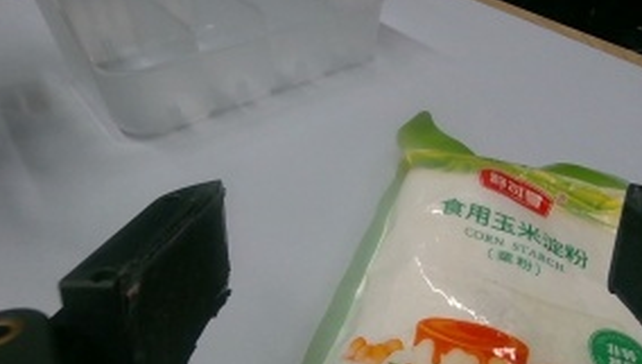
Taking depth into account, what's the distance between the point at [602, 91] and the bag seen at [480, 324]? approximately 0.284 m
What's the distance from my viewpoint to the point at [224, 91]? approximately 0.341 m
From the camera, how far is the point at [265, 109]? approximately 0.358 m
